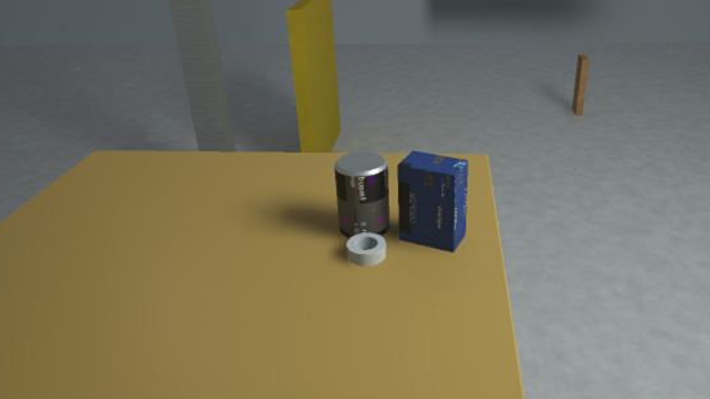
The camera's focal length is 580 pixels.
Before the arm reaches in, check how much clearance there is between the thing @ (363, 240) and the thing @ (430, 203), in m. 0.030 m
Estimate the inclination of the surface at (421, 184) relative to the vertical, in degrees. 0 deg
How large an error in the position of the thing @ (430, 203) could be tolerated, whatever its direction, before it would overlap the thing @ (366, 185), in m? 0.022 m
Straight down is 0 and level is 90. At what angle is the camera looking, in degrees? 61 deg
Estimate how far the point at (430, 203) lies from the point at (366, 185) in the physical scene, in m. 0.089 m
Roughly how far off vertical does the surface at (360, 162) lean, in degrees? 90 deg
